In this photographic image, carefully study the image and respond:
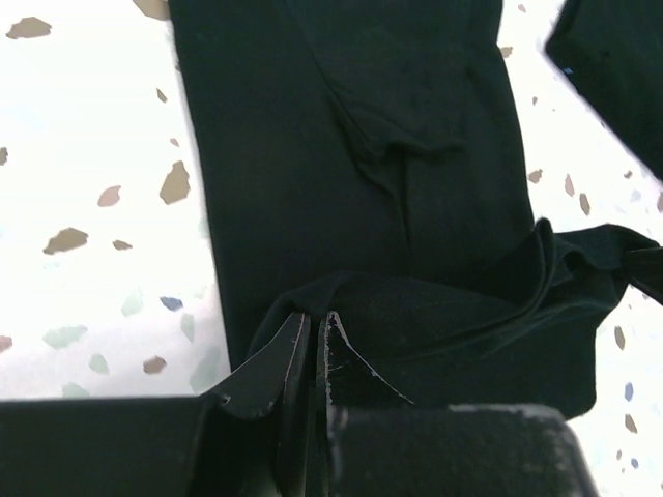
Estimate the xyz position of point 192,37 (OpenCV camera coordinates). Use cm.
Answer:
(-8.2, -12.0, 22.5)

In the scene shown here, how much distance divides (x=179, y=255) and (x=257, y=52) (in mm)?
127

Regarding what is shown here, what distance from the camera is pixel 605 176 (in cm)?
36.5

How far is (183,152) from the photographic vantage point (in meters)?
0.219

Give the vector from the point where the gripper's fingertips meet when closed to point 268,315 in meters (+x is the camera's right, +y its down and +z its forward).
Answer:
(-0.026, 0.007, 0.049)

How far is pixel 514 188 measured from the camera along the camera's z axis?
301 millimetres

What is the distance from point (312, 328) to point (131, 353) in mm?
124

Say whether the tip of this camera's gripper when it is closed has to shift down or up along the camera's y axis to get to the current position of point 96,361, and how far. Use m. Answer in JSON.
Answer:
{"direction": "down", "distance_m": 0.028}

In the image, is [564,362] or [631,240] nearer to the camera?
[631,240]

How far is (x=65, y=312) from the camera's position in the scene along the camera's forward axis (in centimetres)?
18.8

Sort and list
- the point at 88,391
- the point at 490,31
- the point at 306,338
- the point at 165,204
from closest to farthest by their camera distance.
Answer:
the point at 306,338 < the point at 88,391 < the point at 165,204 < the point at 490,31

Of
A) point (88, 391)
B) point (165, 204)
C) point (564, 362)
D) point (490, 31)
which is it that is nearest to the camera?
point (88, 391)

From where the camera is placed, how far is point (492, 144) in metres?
0.298

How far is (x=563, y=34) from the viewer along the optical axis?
0.339 metres

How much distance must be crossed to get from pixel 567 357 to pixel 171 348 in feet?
0.835

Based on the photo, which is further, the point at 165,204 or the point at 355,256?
the point at 355,256

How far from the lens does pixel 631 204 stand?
375mm

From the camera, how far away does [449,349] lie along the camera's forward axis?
8.65 inches

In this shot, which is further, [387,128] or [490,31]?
[490,31]

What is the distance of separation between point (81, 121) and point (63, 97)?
14 millimetres

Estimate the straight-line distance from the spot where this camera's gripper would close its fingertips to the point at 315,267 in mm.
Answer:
86

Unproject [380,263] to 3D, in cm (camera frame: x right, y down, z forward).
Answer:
(2.6, 0.7, 25.0)

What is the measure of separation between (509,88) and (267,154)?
7.92 inches

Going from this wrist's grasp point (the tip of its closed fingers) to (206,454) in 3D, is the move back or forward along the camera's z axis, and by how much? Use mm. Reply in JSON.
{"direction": "back", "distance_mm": 114}

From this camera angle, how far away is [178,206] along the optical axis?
21.4 centimetres

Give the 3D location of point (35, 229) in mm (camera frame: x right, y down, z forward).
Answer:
(-142, -11, 188)

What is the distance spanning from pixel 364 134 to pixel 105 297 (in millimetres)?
166
